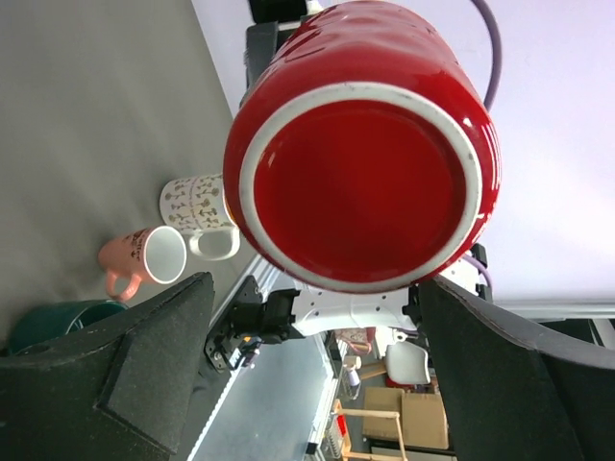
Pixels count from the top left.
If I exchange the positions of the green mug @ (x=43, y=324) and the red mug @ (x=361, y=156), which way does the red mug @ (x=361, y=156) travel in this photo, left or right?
left
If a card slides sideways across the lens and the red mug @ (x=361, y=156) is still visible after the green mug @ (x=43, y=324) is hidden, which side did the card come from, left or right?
left
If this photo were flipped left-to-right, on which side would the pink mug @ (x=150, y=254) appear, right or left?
right
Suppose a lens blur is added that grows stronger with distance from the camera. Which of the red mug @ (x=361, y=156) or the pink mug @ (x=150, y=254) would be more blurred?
the pink mug
